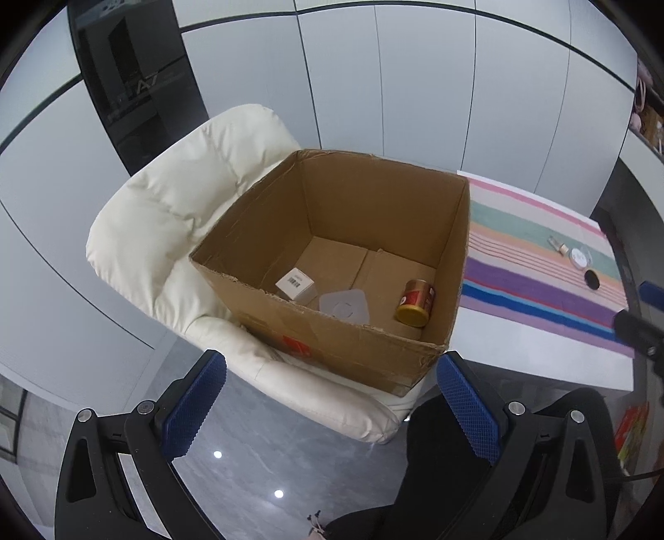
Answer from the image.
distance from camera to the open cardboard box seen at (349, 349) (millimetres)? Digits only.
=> 263
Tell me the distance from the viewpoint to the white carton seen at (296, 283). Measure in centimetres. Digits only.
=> 43.9
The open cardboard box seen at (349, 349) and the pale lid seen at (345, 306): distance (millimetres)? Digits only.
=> 161
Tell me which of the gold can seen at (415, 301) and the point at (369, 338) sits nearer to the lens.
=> point at (369, 338)
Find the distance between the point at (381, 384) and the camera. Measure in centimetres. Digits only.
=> 33.9
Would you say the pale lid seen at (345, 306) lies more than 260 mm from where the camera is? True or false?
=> True.
